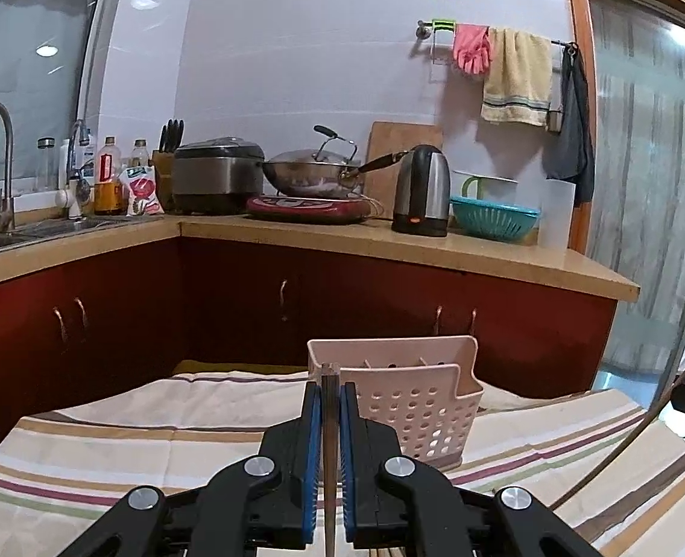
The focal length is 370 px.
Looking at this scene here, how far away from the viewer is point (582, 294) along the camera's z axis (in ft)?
2.209

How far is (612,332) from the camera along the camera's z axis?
1.397 meters

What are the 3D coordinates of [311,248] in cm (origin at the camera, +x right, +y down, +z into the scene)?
(-6.8, -6.7, 82.2)

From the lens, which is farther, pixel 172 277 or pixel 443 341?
pixel 172 277

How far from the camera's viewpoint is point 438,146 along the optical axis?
1202mm

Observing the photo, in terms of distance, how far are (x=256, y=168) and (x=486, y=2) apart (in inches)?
42.35

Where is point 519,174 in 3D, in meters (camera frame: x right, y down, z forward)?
(0.617, -0.369, 1.166)

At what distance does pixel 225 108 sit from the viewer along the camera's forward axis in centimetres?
143.6

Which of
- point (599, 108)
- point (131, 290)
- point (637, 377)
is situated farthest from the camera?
point (637, 377)

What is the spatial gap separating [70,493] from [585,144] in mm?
1454

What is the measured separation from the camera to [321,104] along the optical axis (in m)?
1.322

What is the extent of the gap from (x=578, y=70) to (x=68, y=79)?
191.2cm

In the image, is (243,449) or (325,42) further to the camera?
(325,42)

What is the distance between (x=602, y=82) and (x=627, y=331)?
114.5cm

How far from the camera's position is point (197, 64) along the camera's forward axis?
1430mm

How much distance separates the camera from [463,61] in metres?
1.018

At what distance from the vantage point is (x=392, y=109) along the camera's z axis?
1.251 meters
